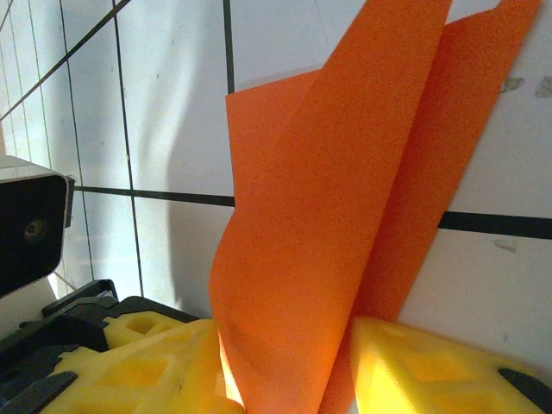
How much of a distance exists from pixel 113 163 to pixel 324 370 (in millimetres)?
181

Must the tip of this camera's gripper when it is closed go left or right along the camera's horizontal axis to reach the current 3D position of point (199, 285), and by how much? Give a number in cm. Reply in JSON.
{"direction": "left", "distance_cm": 3.7}

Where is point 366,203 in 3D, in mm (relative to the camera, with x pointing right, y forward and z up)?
(22, 82, 2)

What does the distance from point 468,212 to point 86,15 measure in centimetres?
25.0

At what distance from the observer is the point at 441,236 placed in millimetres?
76

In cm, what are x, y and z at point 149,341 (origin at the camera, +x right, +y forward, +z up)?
(-2.9, 7.7, -3.0)

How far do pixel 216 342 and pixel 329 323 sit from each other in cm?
3.1

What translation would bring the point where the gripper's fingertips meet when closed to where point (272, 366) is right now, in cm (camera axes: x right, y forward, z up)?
(-0.3, 1.3, -1.4)

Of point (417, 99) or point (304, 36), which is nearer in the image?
point (417, 99)

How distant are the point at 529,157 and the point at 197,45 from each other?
0.389 ft

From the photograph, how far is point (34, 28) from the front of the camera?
1.031 feet

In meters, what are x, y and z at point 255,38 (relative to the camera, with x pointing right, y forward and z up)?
(-0.007, 0.110, 0.056)

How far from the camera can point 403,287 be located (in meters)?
0.083

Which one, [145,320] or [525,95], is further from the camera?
[145,320]

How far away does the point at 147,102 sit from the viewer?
170 millimetres

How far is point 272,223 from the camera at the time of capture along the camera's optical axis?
0.099 meters

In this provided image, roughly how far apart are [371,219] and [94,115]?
0.217 metres

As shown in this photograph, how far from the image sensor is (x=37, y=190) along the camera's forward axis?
0.388 feet

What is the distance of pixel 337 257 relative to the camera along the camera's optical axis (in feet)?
0.289

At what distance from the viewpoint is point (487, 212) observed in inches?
2.72

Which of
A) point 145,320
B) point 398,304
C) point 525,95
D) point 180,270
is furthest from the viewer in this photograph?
point 180,270

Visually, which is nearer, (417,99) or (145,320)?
(417,99)

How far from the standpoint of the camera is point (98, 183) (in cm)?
23.9

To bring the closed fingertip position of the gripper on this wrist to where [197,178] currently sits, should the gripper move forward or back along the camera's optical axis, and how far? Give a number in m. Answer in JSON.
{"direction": "forward", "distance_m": 0.053}

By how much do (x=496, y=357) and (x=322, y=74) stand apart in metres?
0.072

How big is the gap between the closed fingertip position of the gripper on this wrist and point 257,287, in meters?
0.018

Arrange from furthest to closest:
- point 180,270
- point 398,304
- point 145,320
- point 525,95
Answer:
point 180,270
point 145,320
point 398,304
point 525,95
